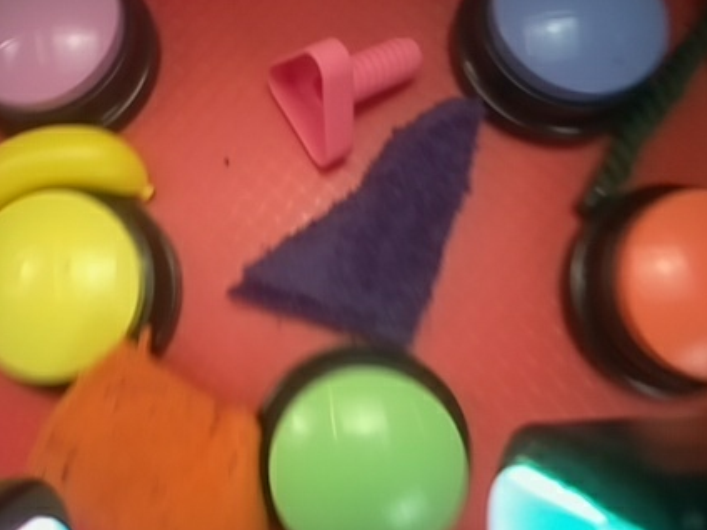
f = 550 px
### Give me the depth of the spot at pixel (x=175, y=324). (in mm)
220 mm

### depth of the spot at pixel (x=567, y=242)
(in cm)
24.2 cm

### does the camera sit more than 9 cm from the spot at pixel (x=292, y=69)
yes

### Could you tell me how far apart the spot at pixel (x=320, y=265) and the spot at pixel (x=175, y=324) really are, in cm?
6.5 cm

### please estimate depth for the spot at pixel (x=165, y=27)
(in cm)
24.5 cm

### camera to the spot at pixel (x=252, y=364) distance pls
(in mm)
221 mm

